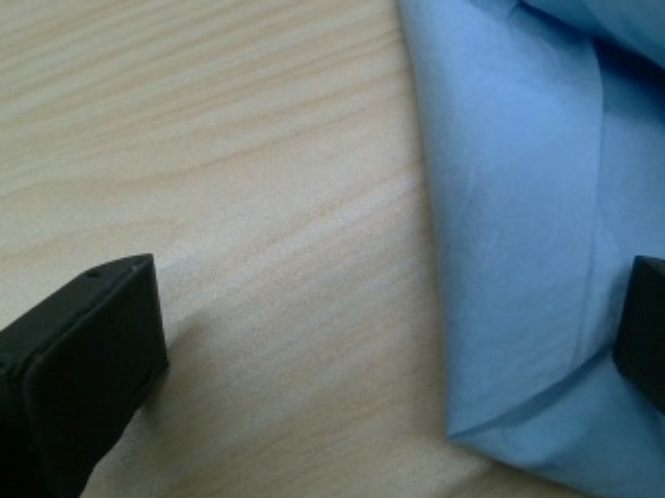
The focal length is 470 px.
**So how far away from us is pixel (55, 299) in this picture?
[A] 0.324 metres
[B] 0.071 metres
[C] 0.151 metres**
B

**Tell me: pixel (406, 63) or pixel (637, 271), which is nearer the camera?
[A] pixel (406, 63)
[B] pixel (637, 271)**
B

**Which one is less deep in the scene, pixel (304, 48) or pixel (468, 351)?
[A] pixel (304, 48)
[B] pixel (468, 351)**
B

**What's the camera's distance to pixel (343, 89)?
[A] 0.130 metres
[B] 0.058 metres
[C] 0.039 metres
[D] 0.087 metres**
A

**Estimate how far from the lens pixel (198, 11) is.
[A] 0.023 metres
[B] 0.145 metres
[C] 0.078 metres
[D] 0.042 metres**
B

